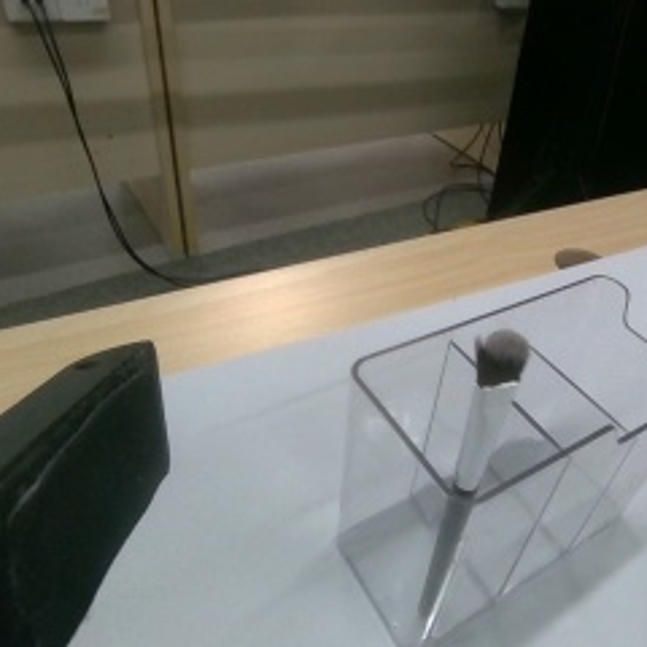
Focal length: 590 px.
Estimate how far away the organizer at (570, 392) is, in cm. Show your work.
Actual size ~ 15.1 cm
Opposite edges: (337, 544), (638, 334)
Size in pixels = sqrt((638 - 337)**2 + (544 - 334)**2) = 367 px
Depth = focal length * actual size / size in pixels = 590 * 15.1 / 367 = 24.3 cm
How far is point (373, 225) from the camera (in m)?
1.790
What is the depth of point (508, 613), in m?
0.233
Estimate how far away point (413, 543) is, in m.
0.181
